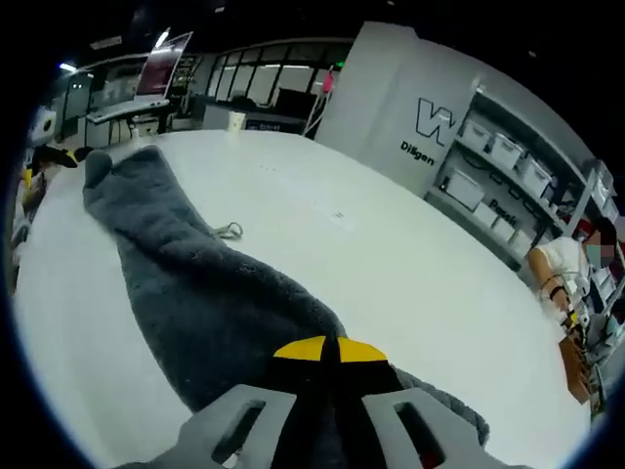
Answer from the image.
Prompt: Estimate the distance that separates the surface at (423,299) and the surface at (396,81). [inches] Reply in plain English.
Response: Measured in 3D, the distance from the surface at (423,299) to the surface at (396,81) is 106.9 in.

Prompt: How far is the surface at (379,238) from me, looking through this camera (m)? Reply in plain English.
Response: The camera is separated from the surface at (379,238) by 0.373 m.

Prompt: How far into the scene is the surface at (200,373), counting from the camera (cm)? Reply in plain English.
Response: From the viewpoint of this photo, the surface at (200,373) is 10.3 cm away.

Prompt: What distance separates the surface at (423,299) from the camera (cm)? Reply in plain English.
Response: From the viewpoint of this photo, the surface at (423,299) is 27.5 cm away.

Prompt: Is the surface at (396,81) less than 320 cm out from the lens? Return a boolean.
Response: true

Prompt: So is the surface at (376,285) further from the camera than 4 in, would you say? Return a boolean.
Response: true

